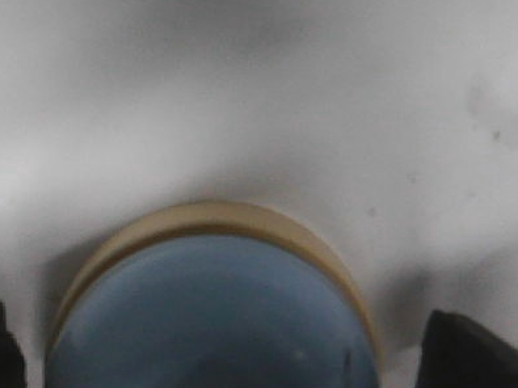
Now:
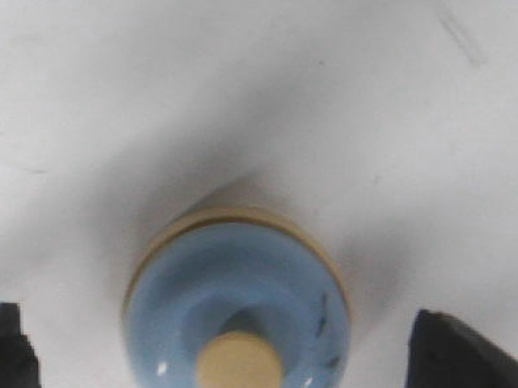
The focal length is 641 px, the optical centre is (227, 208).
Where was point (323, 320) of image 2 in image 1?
moved
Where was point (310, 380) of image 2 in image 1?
moved
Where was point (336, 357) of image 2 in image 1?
moved
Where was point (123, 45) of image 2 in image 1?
out of view
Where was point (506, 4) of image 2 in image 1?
out of view
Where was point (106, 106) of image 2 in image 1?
out of view
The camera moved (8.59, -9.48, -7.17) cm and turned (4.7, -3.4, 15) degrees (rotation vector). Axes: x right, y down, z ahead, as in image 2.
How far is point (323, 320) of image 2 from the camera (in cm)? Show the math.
Same point in image 1: it moved, so can't triangulate
Depth by eye ≈ 15.1 cm
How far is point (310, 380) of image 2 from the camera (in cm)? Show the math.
Same point in image 1: it moved, so can't triangulate
Depth by eye ≈ 15.1 cm
